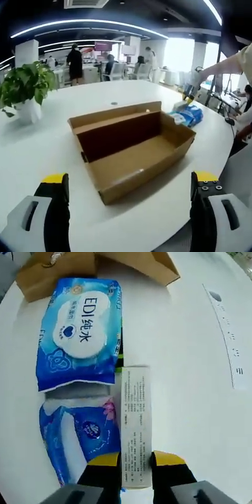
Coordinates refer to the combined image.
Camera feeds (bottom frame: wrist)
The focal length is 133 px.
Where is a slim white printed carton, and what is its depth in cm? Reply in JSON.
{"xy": [135, 425], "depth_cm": 11.4}
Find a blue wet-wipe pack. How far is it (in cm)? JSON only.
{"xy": [81, 330], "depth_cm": 14.1}
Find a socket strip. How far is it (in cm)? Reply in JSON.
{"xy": [226, 333], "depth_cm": 22.8}
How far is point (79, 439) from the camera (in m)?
0.116
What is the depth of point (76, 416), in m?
0.121
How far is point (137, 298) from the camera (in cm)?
19.8
